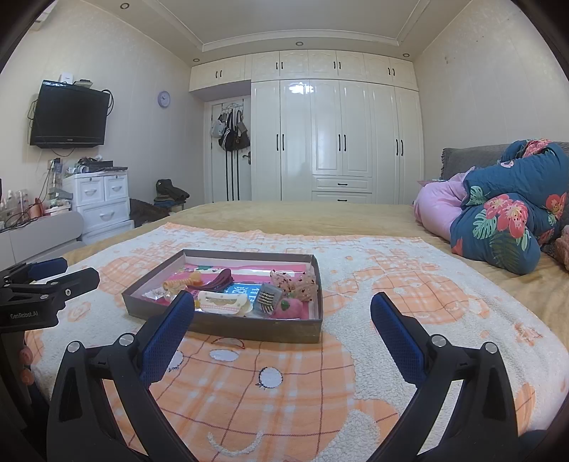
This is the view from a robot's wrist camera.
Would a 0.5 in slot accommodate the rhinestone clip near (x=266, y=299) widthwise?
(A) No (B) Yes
A
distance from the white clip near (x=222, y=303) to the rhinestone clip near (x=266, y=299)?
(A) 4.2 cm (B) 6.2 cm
B
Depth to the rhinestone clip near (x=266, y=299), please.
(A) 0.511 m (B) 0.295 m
B
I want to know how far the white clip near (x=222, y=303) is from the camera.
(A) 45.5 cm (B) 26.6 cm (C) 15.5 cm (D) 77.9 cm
B
